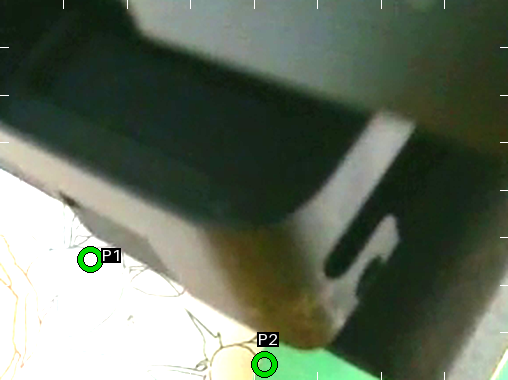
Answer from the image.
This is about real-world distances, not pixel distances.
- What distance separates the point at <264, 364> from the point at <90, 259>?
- About 0.035 m.
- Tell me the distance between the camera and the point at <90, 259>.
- About 0.116 m.
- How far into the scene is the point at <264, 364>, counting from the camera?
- About 0.118 m.
